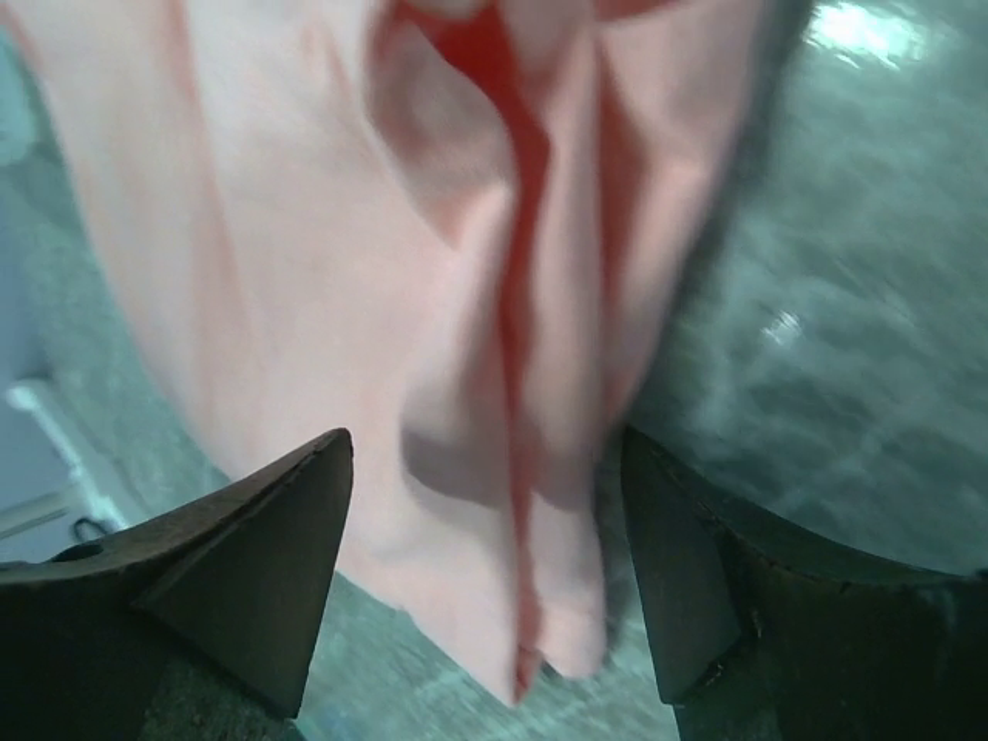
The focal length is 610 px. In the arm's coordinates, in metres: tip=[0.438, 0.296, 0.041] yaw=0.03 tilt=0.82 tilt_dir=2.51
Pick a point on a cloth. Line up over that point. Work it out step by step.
Cloth: at (395, 223)
Where the gripper would land: (484, 442)
Error right in the picture ≈ -0.020 m
Error up in the picture ≈ 0.052 m
Picture right, in the arm's axes = (cos(yaw), sin(yaw)) = (cos(0.03), sin(0.03)) = (1.000, 0.030)
Picture up, in the arm's axes = (-sin(yaw), cos(yaw)) = (-0.030, 1.000)
Move = error right × picture right + error up × picture up = -0.020 × (1.000, 0.030) + 0.052 × (-0.030, 1.000) = (-0.022, 0.051) m
Goal = tip + move = (0.438, 0.296) + (-0.022, 0.051) = (0.416, 0.347) m
Distance to move = √((-0.022)² + 0.051²) = 0.056 m
Lined up to begin with (within 0.02 m)? 0.056 ≥ 0.02, so no
